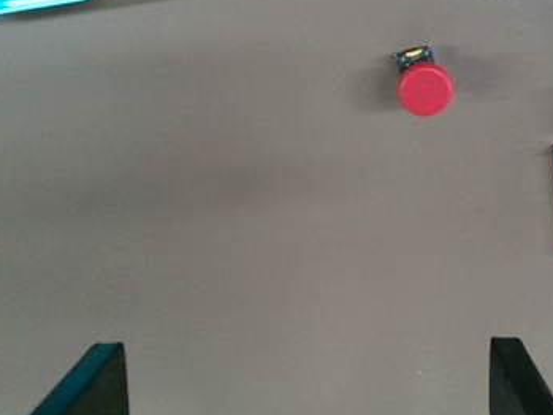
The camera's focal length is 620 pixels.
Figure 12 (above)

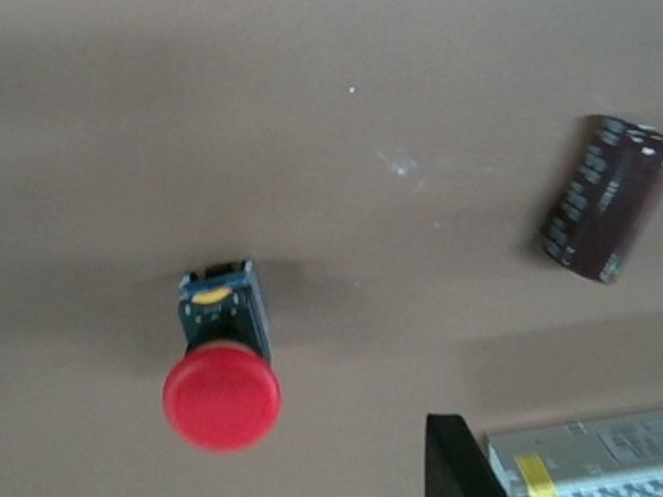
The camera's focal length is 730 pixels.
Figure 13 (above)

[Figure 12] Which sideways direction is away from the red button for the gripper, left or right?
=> left
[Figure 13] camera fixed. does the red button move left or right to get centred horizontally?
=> right
